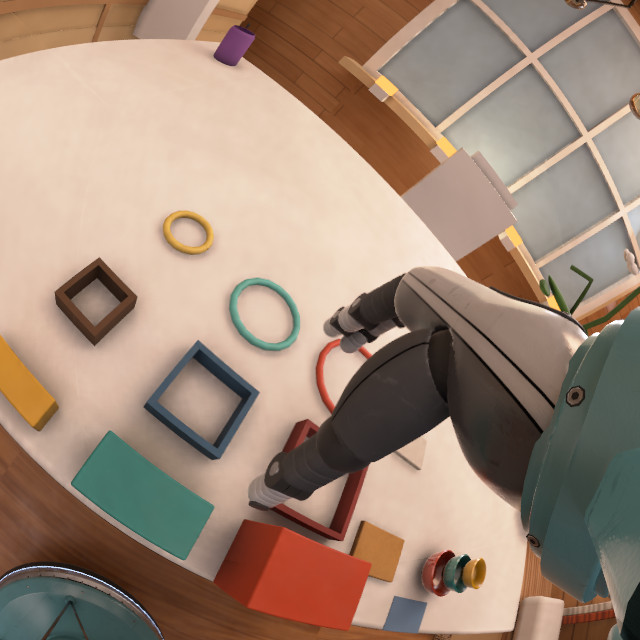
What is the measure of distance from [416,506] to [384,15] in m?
2.419

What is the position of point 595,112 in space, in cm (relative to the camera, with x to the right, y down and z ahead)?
(173.1, -130.3, 110.6)

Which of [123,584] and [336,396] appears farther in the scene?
[123,584]

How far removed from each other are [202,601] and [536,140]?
2771 millimetres

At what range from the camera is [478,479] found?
488 millimetres

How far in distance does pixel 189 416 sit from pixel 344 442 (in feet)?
0.659

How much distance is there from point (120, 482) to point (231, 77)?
82.5 cm

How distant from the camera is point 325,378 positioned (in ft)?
1.205

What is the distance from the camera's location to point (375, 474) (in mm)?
347

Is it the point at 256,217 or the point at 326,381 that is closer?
the point at 326,381

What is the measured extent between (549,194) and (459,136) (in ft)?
2.396

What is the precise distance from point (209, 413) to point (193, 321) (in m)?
0.091

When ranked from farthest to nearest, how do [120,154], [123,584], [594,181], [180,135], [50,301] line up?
[594,181] > [123,584] > [180,135] > [120,154] > [50,301]

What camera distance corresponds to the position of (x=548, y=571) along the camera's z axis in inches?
1.30

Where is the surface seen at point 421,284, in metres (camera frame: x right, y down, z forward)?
(0.037, -0.013, 0.111)

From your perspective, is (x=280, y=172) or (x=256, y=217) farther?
(x=280, y=172)

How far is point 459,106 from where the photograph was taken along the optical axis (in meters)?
1.503

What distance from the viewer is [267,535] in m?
0.191

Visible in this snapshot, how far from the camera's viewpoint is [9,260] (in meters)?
0.181

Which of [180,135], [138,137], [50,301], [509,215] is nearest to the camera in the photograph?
[50,301]

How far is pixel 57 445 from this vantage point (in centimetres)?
16.4

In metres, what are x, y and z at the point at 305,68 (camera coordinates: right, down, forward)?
(-0.102, -1.772, 1.715)

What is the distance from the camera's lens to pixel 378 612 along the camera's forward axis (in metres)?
0.250
